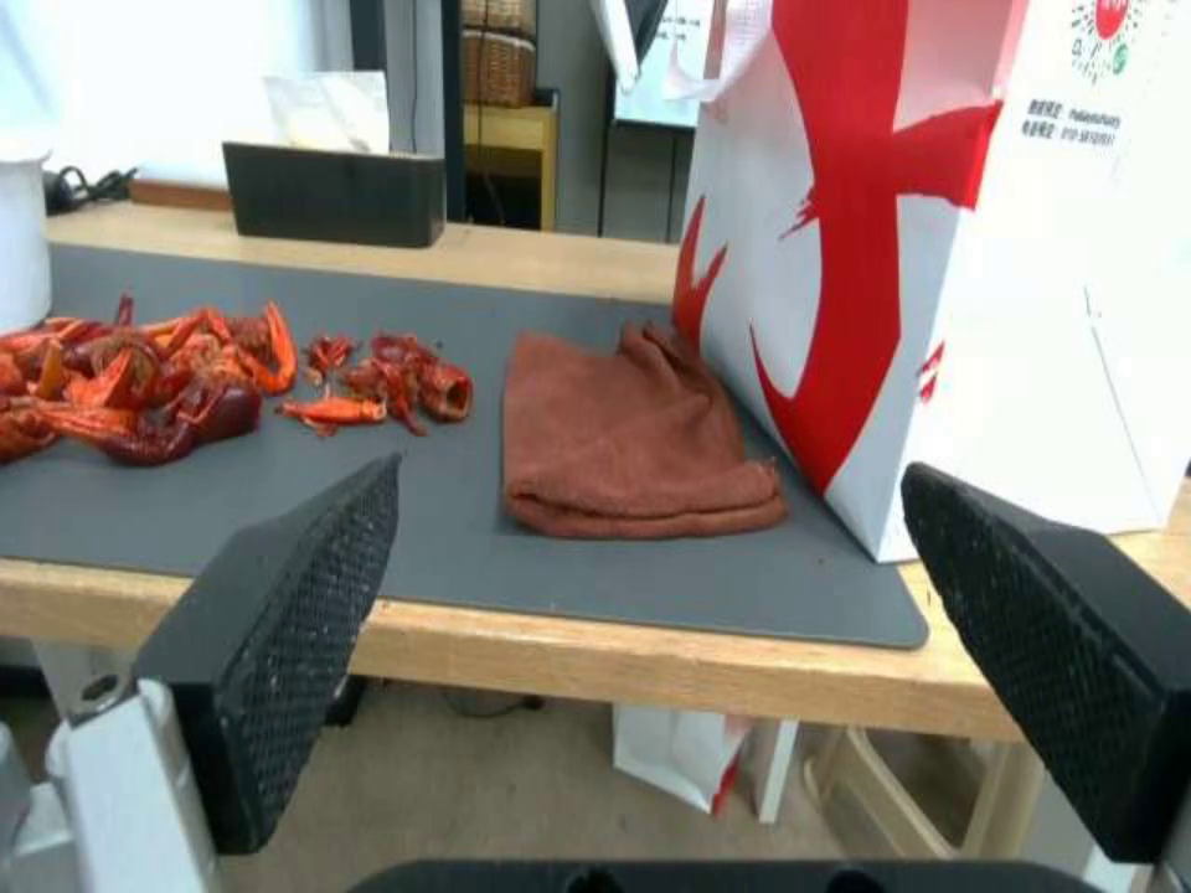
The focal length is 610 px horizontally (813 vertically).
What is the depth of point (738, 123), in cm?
38.0
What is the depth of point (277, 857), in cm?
103.7
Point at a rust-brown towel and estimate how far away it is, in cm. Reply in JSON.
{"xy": [628, 435], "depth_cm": 34.0}
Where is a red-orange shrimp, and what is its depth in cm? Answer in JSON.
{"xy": [174, 373], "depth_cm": 34.9}
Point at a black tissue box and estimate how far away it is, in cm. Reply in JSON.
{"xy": [334, 186], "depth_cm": 71.4}
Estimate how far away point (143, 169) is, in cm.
83.6
